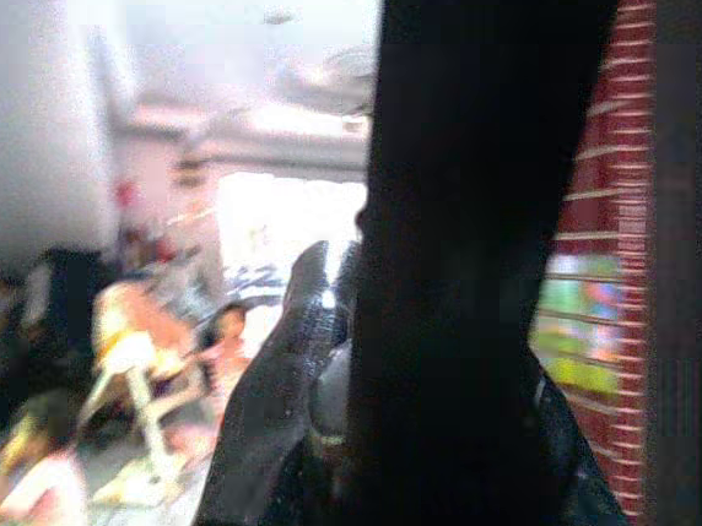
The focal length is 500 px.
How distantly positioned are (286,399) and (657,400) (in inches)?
25.55

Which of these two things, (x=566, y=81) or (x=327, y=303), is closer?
(x=566, y=81)

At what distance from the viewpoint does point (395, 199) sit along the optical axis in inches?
2.26

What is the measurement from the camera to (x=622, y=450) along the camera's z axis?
22.98 inches

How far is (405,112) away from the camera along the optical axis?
5.5 cm

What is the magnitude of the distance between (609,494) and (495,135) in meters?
0.047

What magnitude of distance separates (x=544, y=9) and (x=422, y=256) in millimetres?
29

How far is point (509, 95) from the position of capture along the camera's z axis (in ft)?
0.175

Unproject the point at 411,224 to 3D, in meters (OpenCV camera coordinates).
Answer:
(0.007, -0.004, 0.058)

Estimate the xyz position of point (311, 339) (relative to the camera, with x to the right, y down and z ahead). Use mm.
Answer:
(-6, 11, 71)

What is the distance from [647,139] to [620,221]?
0.333 ft

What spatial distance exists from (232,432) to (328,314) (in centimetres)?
2.3

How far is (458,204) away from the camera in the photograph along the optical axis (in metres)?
0.057

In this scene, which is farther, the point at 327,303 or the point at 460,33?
the point at 327,303

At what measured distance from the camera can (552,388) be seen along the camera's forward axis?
7.0 centimetres

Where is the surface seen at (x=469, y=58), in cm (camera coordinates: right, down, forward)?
(1.3, -2.2, 5.3)

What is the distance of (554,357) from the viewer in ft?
2.241

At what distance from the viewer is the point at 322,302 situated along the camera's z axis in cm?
8.1

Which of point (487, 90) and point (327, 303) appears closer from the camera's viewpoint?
point (487, 90)

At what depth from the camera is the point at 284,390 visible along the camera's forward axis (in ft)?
0.212
